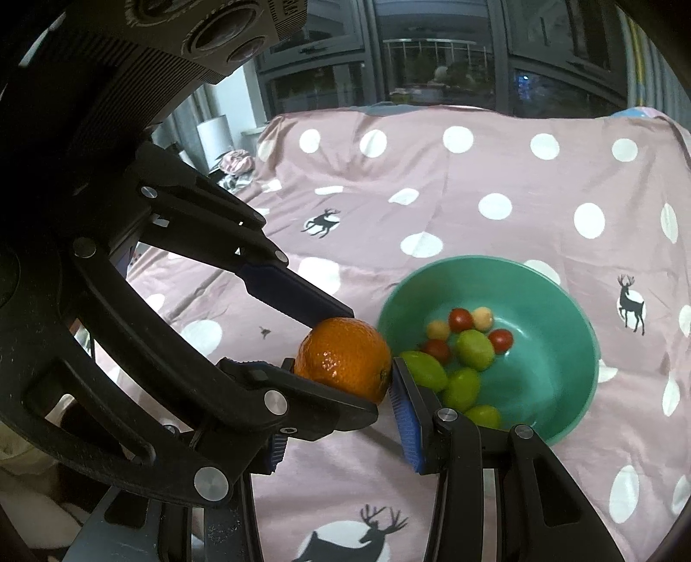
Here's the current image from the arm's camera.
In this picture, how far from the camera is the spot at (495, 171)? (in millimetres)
447
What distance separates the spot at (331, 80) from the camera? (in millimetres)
1020
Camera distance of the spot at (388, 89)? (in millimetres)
973
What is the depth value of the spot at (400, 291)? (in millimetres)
245
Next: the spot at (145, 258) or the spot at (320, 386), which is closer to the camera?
spot at (320, 386)
